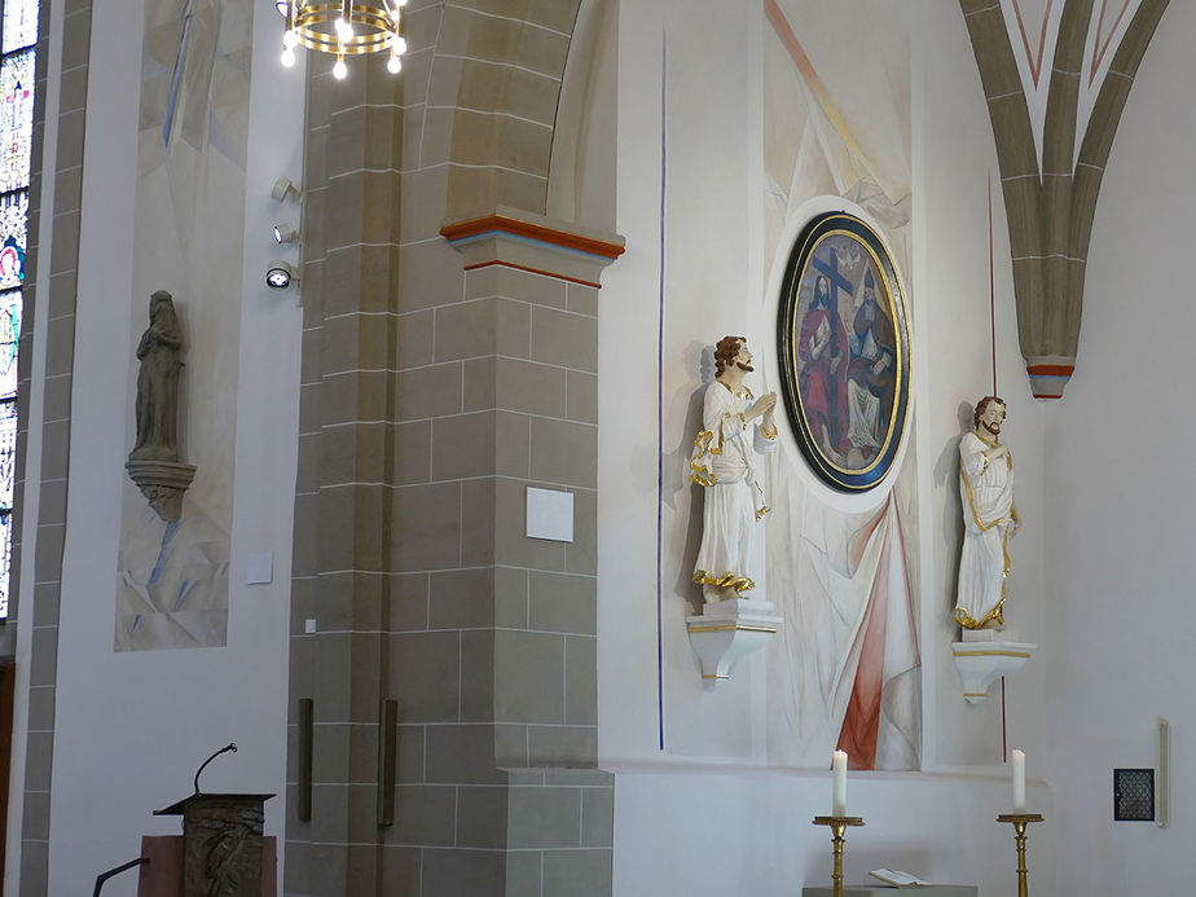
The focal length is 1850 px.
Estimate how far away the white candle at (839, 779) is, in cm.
820.3
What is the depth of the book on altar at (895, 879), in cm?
882.0
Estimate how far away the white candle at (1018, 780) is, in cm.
913.3
